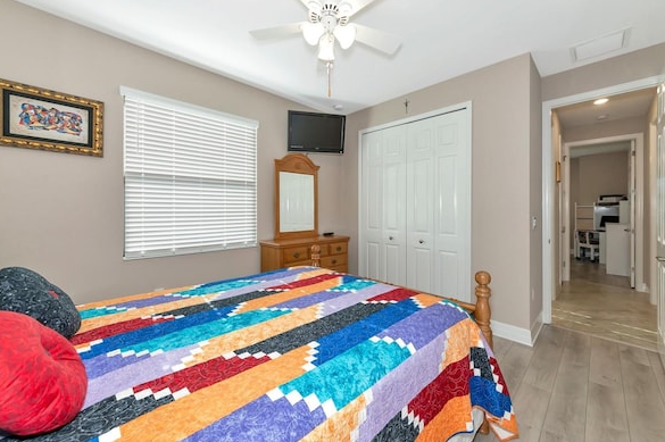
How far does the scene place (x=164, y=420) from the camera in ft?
2.41

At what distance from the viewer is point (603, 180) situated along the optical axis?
7022 mm

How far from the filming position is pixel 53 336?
906mm

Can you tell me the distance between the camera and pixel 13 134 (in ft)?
6.69

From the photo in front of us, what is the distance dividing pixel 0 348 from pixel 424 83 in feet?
11.9

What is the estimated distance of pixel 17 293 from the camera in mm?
1099

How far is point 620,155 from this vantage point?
6.76 m

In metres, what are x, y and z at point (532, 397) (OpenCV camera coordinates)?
(1.32, 1.16, 1.93)

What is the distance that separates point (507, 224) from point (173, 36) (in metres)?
3.37

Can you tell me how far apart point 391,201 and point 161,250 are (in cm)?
259

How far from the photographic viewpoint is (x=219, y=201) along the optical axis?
3150mm

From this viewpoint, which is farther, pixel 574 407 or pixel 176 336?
pixel 574 407

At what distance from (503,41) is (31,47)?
357 centimetres

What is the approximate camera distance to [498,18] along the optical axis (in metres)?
2.14

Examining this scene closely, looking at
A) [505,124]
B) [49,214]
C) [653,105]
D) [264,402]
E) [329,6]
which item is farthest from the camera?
[653,105]

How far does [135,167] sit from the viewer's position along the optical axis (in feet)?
8.51

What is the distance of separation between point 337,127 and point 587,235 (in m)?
6.68

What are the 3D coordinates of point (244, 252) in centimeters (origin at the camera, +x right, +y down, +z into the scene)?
(-98, 36, 336)

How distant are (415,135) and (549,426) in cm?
286

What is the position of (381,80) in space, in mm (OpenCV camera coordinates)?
(534, -1527, 3170)

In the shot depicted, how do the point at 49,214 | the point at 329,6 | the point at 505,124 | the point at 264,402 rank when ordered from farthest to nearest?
1. the point at 505,124
2. the point at 49,214
3. the point at 329,6
4. the point at 264,402

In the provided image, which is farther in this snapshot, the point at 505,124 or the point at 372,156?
the point at 372,156
